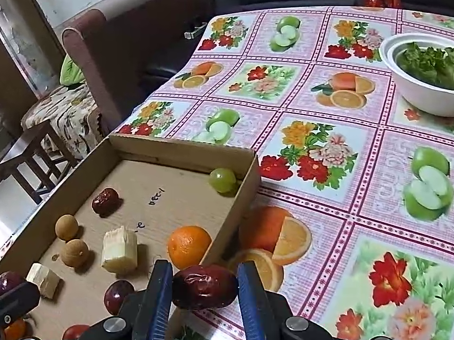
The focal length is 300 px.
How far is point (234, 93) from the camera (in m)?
0.394
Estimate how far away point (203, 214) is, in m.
0.266
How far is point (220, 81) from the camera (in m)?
0.432
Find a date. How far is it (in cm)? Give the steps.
Position in the image: (205, 286)
Endpoints: (204, 265), (205, 309)
Apparent size = √((205 − 204)² + (309 − 265)²) = 44 px
Physical size ≈ 1.9 cm
Distance = focal length × physical size / apparent size = 300 × 1.9 / 44 = 13.0 cm
